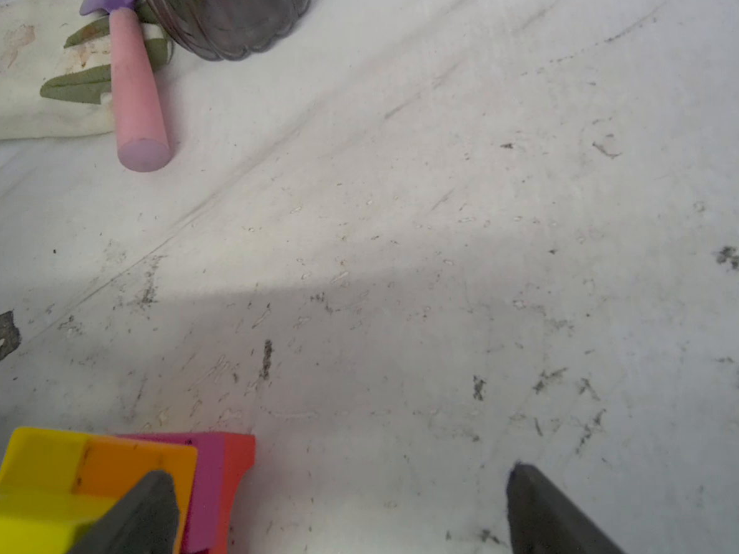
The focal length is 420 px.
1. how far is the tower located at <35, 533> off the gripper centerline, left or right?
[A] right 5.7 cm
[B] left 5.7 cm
B
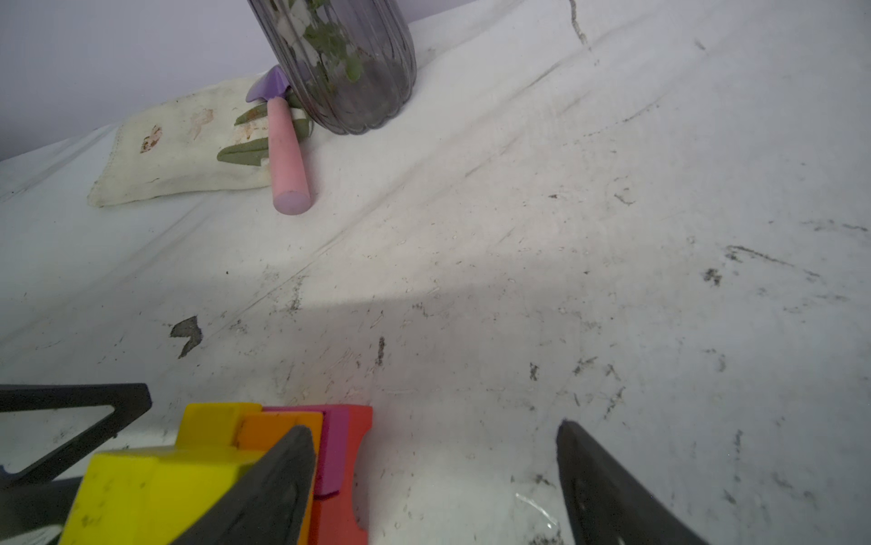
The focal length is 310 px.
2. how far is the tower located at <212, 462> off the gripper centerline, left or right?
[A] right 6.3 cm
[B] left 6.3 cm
B
